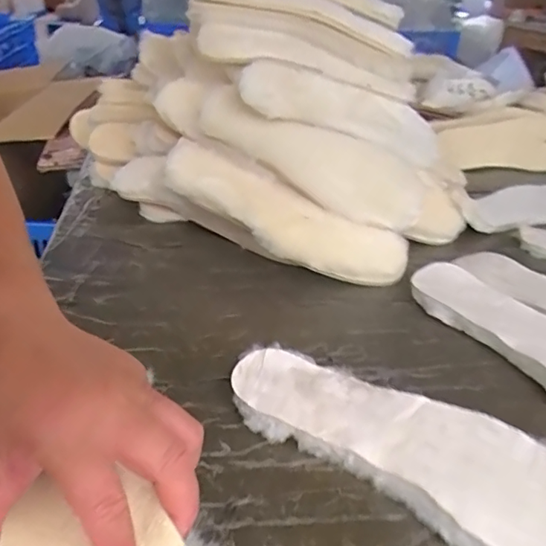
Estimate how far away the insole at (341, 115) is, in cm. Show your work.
Opposite edges: (239, 79), (436, 143)
Real size ≈ 24.6 cm
Apparent size = sqrt((436 - 239)^2 + (143 - 79)^2) = 207 px
Focal length ≈ 520 px
Distance from the camera = focal length * real size / apparent size = 520 * 24.6 / 207 = 61.8 cm
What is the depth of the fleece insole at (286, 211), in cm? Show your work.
Opposite edges: (165, 165), (403, 274)
Real size ≈ 27.7 cm
Apparent size = sqrt((403 - 165)^2 + (274 - 165)^2) = 262 px
Distance from the camera = focal length * real size / apparent size = 520 * 27.7 / 262 = 55.0 cm
